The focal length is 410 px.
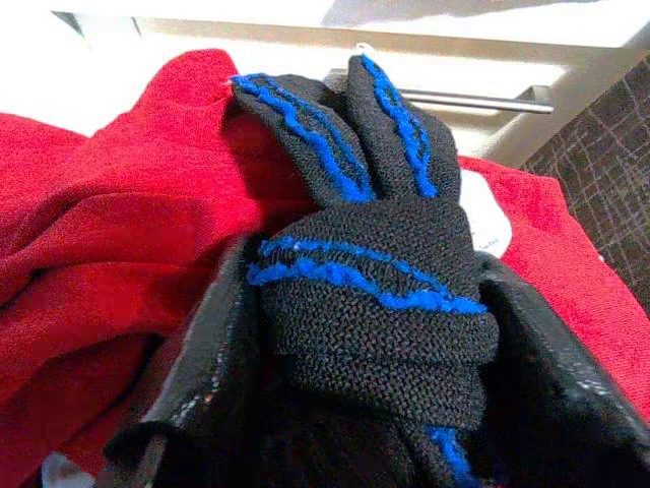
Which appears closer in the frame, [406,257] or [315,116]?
[406,257]

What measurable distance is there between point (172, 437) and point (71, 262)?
5.2cm

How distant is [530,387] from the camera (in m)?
0.063

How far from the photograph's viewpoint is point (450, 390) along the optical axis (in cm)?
6.0

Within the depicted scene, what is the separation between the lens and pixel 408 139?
0.086 meters

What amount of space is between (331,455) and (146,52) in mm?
381

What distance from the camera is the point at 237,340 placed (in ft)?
0.215

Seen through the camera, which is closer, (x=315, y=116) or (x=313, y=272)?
(x=313, y=272)

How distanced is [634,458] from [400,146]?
2.44 inches

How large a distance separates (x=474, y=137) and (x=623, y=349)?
0.335 m

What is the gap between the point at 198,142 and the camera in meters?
0.107

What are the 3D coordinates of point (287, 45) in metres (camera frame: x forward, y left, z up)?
(0.334, 0.030, 0.158)

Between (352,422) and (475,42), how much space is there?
32.4 cm

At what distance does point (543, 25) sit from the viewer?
0.287 meters

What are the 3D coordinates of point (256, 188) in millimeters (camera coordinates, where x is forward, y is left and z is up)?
(108, 18, 13)

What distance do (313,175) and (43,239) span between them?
0.198ft

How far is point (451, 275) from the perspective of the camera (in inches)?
2.62

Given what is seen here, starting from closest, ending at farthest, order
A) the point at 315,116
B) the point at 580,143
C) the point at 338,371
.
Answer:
the point at 338,371 → the point at 315,116 → the point at 580,143

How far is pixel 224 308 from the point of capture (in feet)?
0.223

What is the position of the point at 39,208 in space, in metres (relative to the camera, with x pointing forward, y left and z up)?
(0.098, 0.068, 0.007)

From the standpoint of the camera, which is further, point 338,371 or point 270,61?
point 270,61

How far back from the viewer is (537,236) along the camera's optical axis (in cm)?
11.8

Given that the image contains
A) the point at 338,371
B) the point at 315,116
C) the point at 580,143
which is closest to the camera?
the point at 338,371
